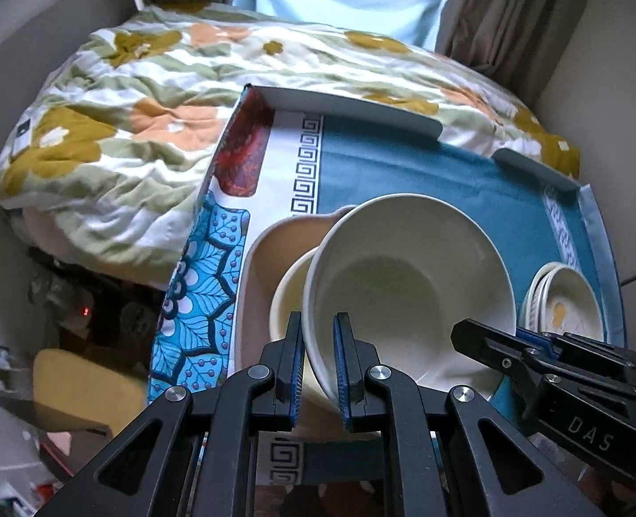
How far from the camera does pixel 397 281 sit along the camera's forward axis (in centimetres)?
15.5

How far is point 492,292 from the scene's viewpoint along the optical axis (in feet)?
0.425

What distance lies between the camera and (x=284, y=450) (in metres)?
0.173

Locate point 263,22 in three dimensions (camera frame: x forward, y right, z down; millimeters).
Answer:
(820, -236, -1004)

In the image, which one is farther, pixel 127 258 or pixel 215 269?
pixel 127 258

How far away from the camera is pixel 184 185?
1.507 ft

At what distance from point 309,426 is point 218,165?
22.7 cm

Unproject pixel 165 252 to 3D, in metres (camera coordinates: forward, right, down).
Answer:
(0.423, -0.266, -0.009)

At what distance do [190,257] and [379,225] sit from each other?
15.9cm

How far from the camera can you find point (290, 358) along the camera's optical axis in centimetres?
8.9

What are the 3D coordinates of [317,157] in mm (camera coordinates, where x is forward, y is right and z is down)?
(297, -1, -115)

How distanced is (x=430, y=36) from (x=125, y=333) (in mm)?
1963

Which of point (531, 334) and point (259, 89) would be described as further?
point (259, 89)

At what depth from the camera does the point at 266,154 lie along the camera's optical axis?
0.290 meters

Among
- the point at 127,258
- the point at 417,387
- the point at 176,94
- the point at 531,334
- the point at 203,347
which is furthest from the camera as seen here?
the point at 176,94

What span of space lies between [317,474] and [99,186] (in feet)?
1.805

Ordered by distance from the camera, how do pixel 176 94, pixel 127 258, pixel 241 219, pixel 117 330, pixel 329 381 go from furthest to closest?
pixel 117 330 → pixel 176 94 → pixel 127 258 → pixel 241 219 → pixel 329 381

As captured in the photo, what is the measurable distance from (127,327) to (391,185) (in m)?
0.894

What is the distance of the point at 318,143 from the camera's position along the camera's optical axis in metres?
0.307

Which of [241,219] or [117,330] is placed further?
[117,330]

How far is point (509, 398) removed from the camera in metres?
0.210

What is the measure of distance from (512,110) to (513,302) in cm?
120.4

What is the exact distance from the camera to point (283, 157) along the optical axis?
0.291 meters
